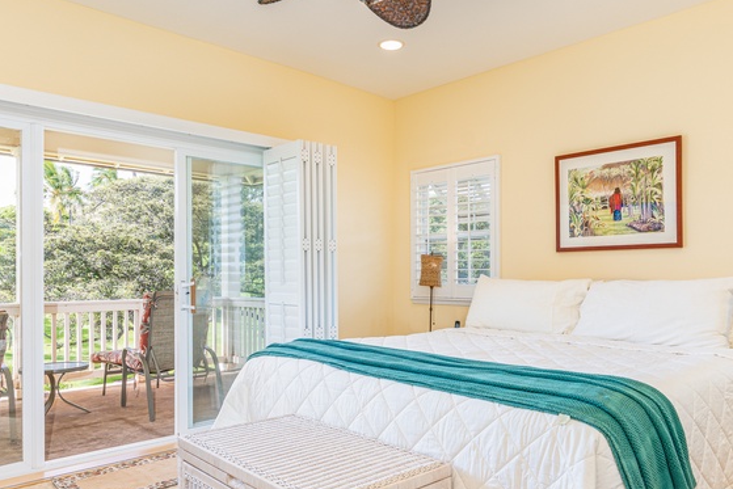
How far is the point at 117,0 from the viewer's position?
339 centimetres

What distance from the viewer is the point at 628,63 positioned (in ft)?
11.6

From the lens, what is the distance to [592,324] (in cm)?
305

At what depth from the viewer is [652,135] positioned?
3.40m

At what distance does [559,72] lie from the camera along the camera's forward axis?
3889 mm

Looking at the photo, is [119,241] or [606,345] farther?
[119,241]

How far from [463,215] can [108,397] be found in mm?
3490

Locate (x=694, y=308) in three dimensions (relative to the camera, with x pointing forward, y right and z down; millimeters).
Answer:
(2695, 1636, 322)

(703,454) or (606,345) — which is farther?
(606,345)

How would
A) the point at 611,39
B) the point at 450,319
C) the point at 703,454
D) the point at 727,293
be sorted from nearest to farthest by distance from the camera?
the point at 703,454, the point at 727,293, the point at 611,39, the point at 450,319

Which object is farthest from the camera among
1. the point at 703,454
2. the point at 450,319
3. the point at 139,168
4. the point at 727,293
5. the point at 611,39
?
the point at 139,168

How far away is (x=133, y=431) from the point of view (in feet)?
13.1

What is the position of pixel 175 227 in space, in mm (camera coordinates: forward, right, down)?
(3872, -1268, -103)

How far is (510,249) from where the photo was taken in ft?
13.5

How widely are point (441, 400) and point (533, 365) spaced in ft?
2.10

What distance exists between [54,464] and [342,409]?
2167 mm

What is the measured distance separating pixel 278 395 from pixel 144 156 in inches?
99.2

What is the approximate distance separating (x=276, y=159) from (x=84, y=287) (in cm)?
297

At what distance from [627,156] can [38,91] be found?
3.42 meters

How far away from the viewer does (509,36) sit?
372 centimetres

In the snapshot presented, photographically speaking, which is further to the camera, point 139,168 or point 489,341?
point 139,168

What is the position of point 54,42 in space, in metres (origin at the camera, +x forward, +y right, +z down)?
(3.34, -1.73, -1.11)

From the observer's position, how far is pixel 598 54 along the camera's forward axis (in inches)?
145
